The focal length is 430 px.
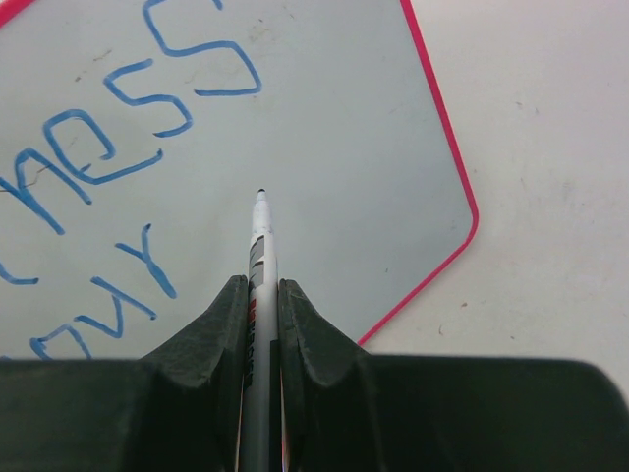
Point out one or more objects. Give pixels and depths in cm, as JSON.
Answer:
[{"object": "white marker", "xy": [260, 246], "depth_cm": 14.5}]

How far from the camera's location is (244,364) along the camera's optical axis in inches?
4.04

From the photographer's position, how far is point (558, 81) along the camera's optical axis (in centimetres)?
41.3

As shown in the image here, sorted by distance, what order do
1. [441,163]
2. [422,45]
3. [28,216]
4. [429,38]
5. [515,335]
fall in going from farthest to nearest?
1. [429,38]
2. [515,335]
3. [441,163]
4. [422,45]
5. [28,216]

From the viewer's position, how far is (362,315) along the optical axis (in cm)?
31.7

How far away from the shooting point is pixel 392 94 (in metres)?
0.250

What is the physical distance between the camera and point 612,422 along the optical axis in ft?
0.106

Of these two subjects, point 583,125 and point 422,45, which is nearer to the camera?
point 422,45

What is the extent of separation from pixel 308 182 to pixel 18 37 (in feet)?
0.493

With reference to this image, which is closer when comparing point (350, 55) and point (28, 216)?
point (28, 216)

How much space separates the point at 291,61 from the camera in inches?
8.27

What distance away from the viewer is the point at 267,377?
0.321 feet

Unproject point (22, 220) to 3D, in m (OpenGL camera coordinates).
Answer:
(-0.127, 0.007, -0.173)

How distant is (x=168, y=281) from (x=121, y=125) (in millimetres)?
85

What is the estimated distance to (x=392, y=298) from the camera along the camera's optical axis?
1.077 feet

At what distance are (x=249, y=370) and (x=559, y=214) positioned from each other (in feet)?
1.161

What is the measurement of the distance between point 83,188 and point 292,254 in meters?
0.123

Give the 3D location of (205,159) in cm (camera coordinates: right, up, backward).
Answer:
(-5.4, 3.8, -20.7)
